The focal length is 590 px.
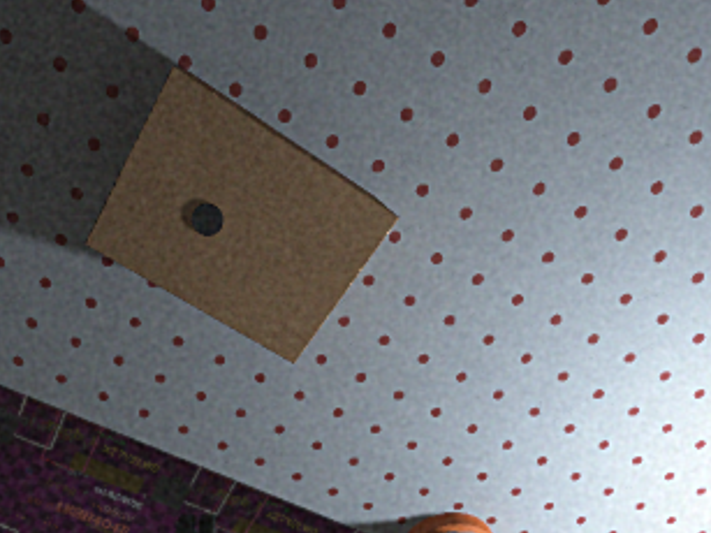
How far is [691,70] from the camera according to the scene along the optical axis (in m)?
0.468

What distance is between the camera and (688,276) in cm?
51.3

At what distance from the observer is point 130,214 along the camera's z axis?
34.1 cm

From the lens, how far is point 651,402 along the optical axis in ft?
1.778

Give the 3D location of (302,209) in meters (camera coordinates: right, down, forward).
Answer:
(-0.033, -0.033, 0.358)

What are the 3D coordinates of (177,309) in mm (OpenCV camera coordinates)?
(-141, 32, 450)

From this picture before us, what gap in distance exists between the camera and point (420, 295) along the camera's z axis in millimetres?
481

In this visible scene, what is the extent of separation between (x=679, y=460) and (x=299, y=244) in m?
0.422

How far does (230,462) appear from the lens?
49.5 cm

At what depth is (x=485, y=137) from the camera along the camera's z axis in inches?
17.96

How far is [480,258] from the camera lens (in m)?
0.481
